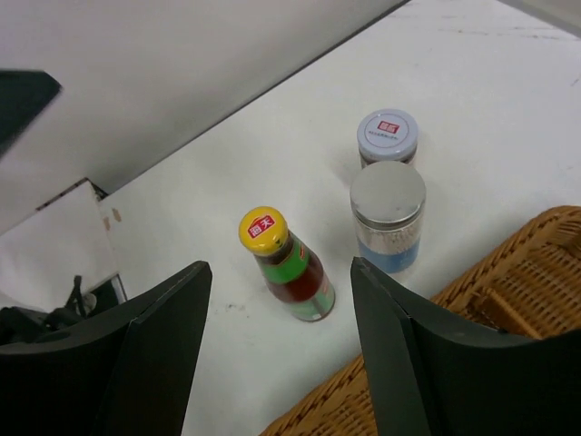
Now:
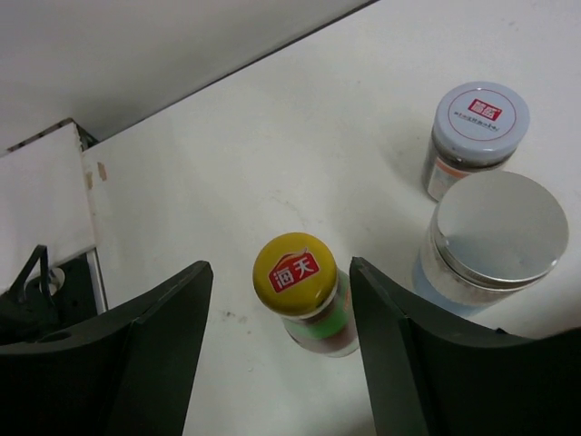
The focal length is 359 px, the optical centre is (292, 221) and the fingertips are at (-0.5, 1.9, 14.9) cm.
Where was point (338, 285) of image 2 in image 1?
[289, 236]
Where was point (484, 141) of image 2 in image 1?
[390, 147]
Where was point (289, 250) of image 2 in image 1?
[257, 216]
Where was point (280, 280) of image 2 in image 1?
[253, 232]
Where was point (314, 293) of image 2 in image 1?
[272, 237]
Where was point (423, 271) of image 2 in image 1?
[359, 238]
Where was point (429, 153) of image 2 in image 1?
[361, 163]
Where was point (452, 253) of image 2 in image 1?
[363, 214]
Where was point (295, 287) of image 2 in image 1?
[262, 234]
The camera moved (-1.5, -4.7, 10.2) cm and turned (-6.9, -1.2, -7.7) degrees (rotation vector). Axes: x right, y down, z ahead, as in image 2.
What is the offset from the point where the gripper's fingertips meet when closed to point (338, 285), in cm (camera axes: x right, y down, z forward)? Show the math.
Same point in image 1: (289, 236)
Lens distortion: small
Corrected for the turn = (289, 236) rotated by (6.9, 1.2, 7.7) degrees = (297, 193)
Shift in y = 193 - 285 = -92 px
Pixels from centre = 193 - 221 = -28 px
Depth = (focal length * move down - pixels from centre * move ahead) / shift = (359 * (-4.7) - (-28) * 10.2) / (-92) = (-1687.3 - (-285.6)) / (-92) = -1401.7 / (-92) = 15.2 cm
Right of the camera = (x - centre x) * depth / focal length = (338 - 292) * 15.2 / 359 = 1.9 cm
Down from the camera = (y - centre y) * depth / focal length = (285 - 221) * 15.2 / 359 = 2.7 cm
From the fingertips = (right, down, depth) - fingertips = (1.9, 2.7, 15.2) - (-0.5, 1.9, 14.9) = (2.4, 0.8, 0.3) cm
Is that point where the fingertips would close? maybe
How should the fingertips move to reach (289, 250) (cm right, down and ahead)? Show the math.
Same point in image 1: (257, 216)
Lens distortion: small
Corrected for the turn = (257, 216) rotated by (6.9, 1.2, 7.7) degrees = (268, 168)
Shift in y = 168 - 250 = -82 px
Pixels from centre = 168 - 221 = -53 px
Depth = (focal length * move down - pixels from centre * move ahead) / shift = (359 * (-4.7) - (-53) * 10.2) / (-82) = (-1687.3 - (-540.6)) / (-82) = -1146.7 / (-82) = 14.0 cm
Right of the camera = (x - centre x) * depth / focal length = (289 - 292) * 14.0 / 359 = -0.1 cm
Down from the camera = (y - centre y) * depth / focal length = (250 - 221) * 14.0 / 359 = 1.1 cm
From the fingertips = (right, down, depth) - fingertips = (-0.1, 1.1, 14.0) - (-0.5, 1.9, 14.9) = (0.4, -0.8, -0.9) cm
Is that point where the fingertips would close? maybe
